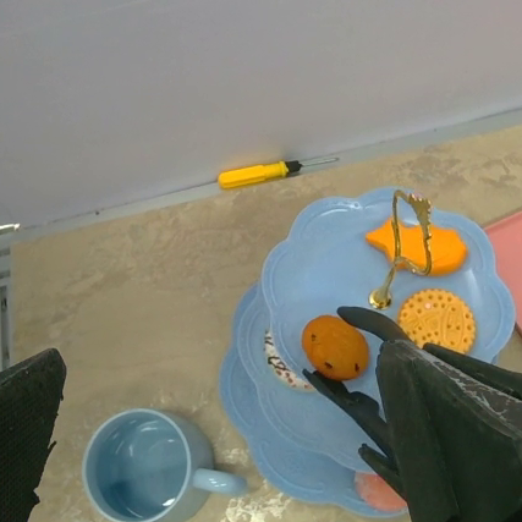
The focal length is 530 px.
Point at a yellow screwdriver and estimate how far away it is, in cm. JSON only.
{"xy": [253, 175], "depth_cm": 62.9}
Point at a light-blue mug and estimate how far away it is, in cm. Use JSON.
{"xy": [152, 478], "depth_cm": 48.5}
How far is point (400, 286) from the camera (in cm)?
33.9
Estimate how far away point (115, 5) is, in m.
0.422
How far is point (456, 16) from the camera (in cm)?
50.4
